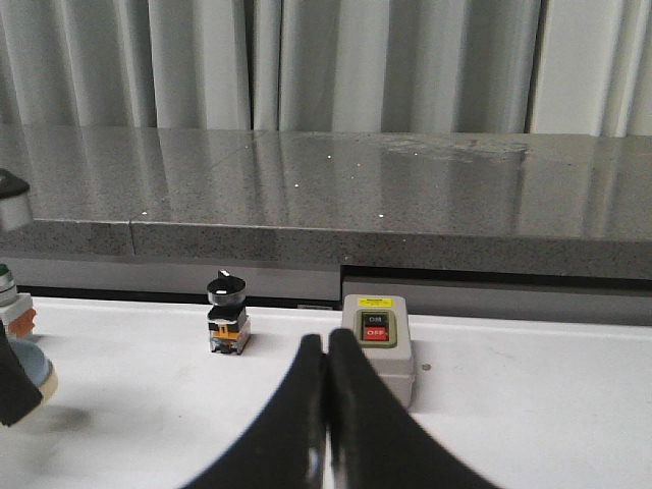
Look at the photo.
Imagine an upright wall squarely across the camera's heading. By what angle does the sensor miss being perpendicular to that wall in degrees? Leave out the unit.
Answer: 68
